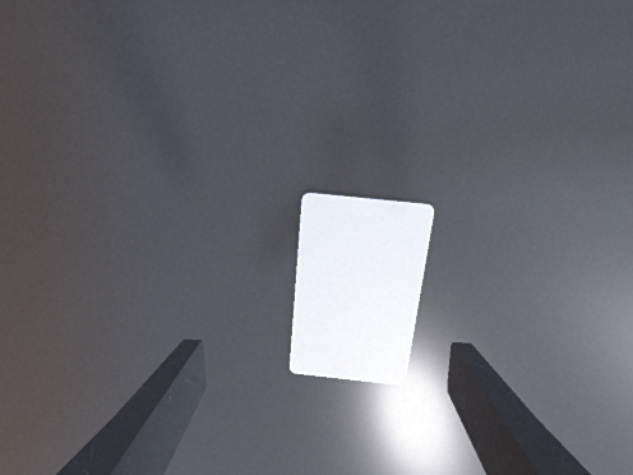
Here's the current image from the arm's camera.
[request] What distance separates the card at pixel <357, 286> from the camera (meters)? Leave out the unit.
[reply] 0.140
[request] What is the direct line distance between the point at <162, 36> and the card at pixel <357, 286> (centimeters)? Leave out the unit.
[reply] 12.6
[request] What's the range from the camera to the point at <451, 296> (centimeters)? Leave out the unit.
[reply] 13.9
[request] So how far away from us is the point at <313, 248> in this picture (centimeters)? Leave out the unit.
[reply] 13.6
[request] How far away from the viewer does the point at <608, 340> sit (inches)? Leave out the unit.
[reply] 5.5
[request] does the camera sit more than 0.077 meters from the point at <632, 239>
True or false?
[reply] True.
